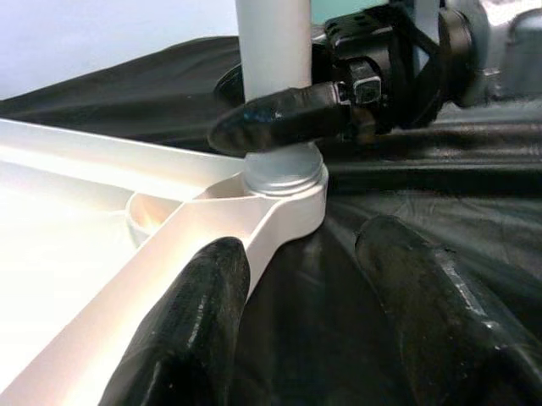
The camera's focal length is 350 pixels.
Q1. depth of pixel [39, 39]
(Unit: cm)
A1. 47.2 centimetres from the camera.

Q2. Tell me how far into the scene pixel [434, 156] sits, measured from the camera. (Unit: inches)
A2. Estimated at 10.4 inches.

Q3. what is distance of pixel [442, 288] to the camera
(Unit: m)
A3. I'd say 0.065 metres.

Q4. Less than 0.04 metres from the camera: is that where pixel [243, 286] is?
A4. No.

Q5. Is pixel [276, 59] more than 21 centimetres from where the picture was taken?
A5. No.

